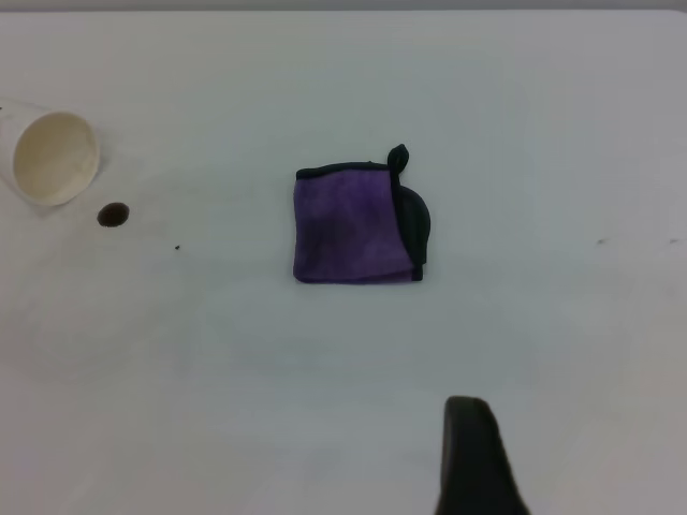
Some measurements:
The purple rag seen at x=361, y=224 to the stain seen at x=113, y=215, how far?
0.231 m
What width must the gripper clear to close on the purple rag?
0.120 m
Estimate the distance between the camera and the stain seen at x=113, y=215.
0.608 m
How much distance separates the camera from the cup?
0.614 m
